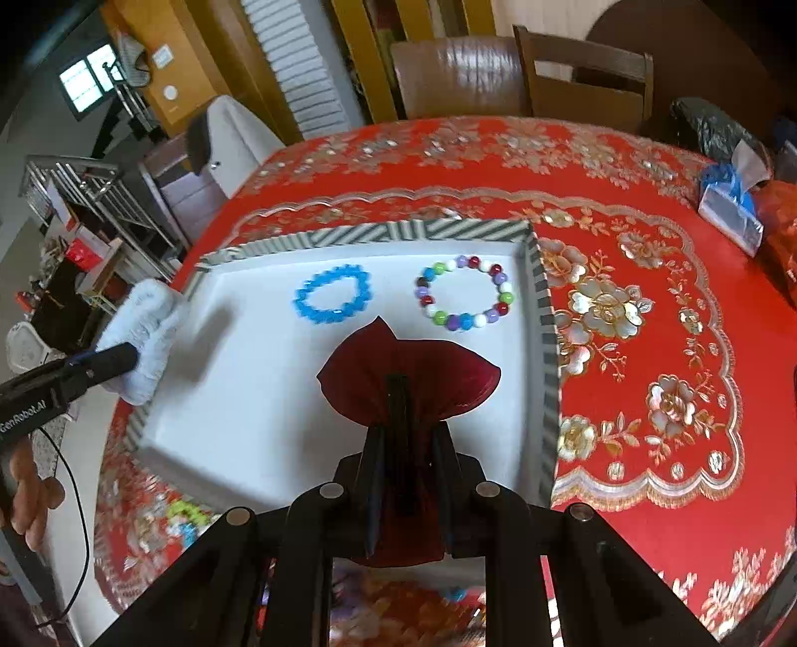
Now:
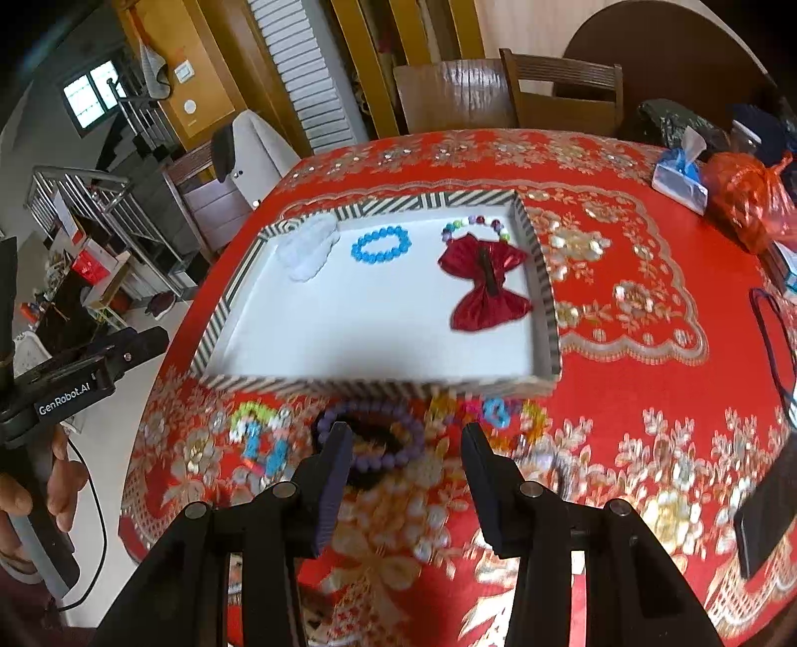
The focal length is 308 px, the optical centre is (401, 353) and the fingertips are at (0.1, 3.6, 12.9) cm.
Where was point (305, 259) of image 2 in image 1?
[246, 303]
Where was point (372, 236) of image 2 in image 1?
[323, 277]
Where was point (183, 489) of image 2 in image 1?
[139, 563]
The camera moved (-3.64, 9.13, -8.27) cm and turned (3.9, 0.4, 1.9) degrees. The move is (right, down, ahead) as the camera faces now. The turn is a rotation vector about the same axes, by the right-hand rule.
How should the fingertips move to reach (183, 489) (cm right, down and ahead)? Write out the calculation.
In image 1: (139, 563)
Lens distortion: too large to triangulate
Depth by eye ~ 22.8 cm
Right of the camera ~ -21.9 cm
Down from the camera ~ 13.7 cm
Offset = (right, down, depth) - fingertips = (-21.9, 13.7, 22.8) - (0.1, 3.6, 12.9) = (-22.0, 10.1, 9.9) cm
Would the fingertips close on that exact spot? no
